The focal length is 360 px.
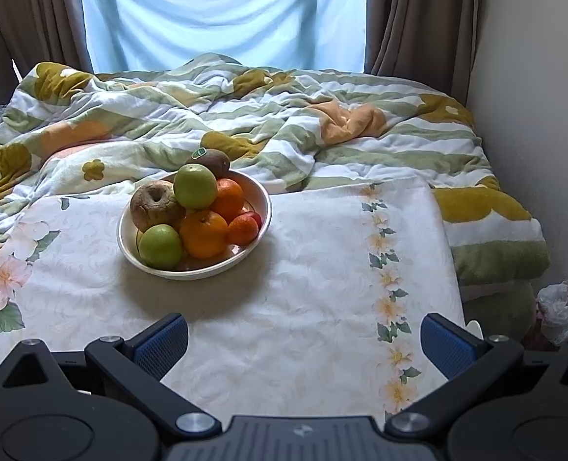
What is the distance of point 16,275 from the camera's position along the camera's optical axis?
1.342 ft

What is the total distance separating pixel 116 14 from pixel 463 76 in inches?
60.52

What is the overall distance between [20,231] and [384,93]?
1.109 metres

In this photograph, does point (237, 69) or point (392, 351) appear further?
point (237, 69)

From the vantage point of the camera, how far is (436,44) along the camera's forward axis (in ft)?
4.036

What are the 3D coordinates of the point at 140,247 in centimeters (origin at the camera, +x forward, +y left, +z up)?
(38.7, 16.1, -1.9)

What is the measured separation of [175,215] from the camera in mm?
416

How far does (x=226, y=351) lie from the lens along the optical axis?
0.343m

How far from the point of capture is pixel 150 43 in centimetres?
145.0

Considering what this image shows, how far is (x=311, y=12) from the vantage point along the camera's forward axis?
134.9 cm

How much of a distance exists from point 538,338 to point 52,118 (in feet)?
4.916

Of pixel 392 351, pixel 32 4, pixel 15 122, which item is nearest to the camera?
pixel 392 351

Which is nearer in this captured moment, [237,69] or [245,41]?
[237,69]

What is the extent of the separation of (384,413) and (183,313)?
0.227 meters

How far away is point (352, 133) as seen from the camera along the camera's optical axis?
0.946 metres

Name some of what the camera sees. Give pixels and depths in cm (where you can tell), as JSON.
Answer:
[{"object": "white bowl", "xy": [265, 211], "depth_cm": 44.6}, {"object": "small tangerine", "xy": [244, 229], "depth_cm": 40.1}, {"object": "kiwi", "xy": [211, 159]}, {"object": "wrinkled brown apple", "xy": [154, 206], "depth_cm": 40.7}, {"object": "plastic bag", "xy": [561, 306], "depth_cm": 62.5}]

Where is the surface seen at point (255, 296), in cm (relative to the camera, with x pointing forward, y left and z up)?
(38.9, 3.1, -7.1)

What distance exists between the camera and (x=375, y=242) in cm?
44.0
